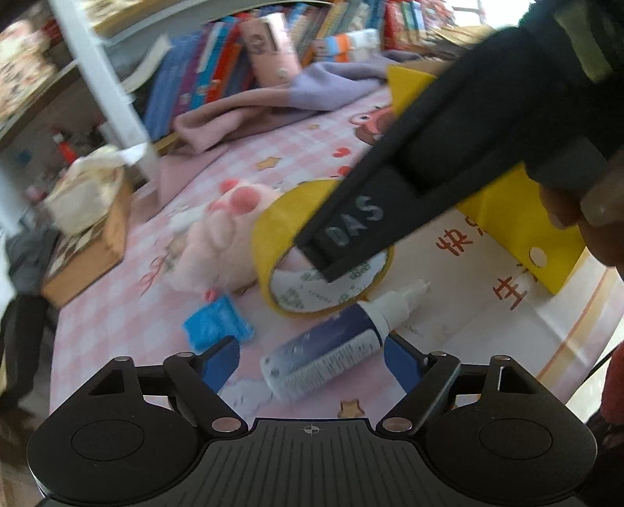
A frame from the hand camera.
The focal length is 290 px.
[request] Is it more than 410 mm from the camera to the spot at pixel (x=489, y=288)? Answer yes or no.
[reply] No
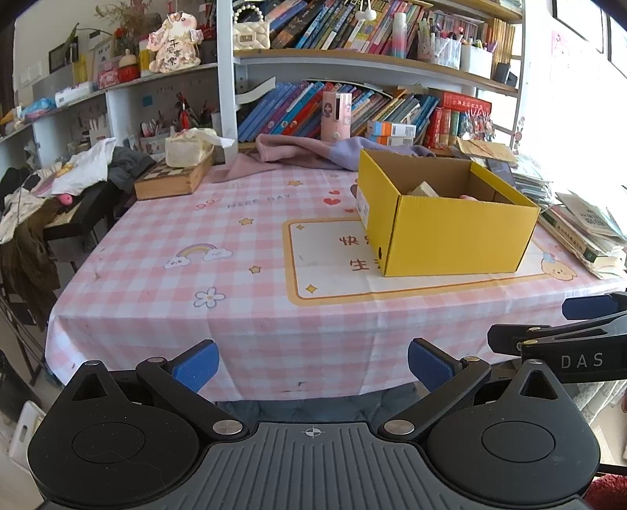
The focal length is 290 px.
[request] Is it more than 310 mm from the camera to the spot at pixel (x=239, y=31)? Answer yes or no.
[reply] Yes
